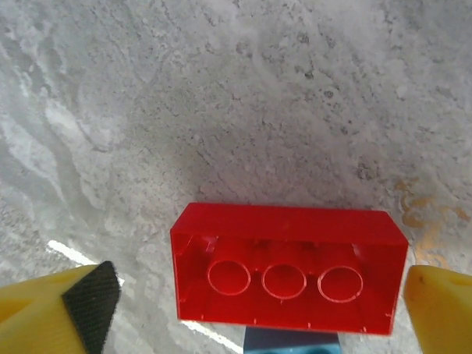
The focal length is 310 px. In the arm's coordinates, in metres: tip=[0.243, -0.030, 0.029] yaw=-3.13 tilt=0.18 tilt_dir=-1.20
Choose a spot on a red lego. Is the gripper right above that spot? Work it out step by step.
Red lego: pixel (257, 266)
Where the gripper would land: (257, 282)
Gap right in the image ~ 0.000 m
Gap up in the image ~ 0.007 m
Image right, in the arm's axes = (cos(yaw), sin(yaw)) = (cos(-3.13), sin(-3.13)) = (-1.000, -0.012)
Image up, in the arm's axes = (-sin(yaw), cos(yaw)) = (0.012, -1.000)
Move = gap right * image right + gap up * image up = 0.000 * (-1.000, -0.012) + 0.007 * (0.012, -1.000) = (0.000, -0.007) m
Goal = tip + move = (0.243, -0.030) + (0.000, -0.007) = (0.243, -0.037) m
Length of the move = sqrt(0.000**2 + (-0.007)**2) = 0.007 m
Lined up (within 0.02 m)? 0.007 < 0.02, so yes
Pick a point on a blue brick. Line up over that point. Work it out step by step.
Blue brick: pixel (260, 340)
Where the gripper would land: (257, 282)
Gap right in the image ~ 0.001 m
Gap up in the image ~ -0.025 m
Image right, in the arm's axes = (cos(yaw), sin(yaw)) = (cos(-3.13), sin(-3.13)) = (-1.000, -0.012)
Image up, in the arm's axes = (-sin(yaw), cos(yaw)) = (0.012, -1.000)
Move = gap right * image right + gap up * image up = 0.001 * (-1.000, -0.012) + (-0.025) * (0.012, -1.000) = (-0.001, 0.025) m
Goal = tip + move = (0.243, -0.030) + (-0.001, 0.025) = (0.242, -0.005) m
Length of the move = sqrt((-0.001)**2 + 0.025**2) = 0.025 m
Already lined up (within 0.02 m)? 0.025 >= 0.02, so no
